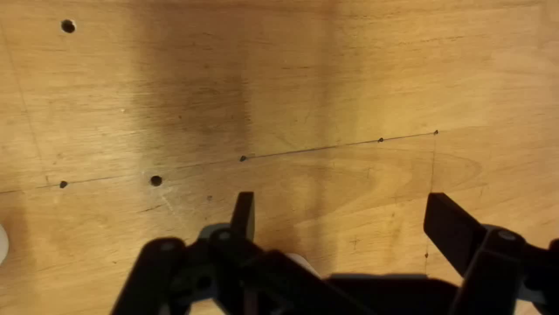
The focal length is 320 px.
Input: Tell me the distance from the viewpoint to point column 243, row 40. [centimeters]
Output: About 27.0 cm
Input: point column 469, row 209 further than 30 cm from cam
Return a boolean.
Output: True
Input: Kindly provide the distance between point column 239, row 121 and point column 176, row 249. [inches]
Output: About 7.6 in
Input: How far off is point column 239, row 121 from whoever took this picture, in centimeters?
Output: About 28.7 cm
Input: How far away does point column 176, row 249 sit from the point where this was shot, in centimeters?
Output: About 10.6 cm
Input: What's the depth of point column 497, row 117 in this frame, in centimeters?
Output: About 37.1 cm
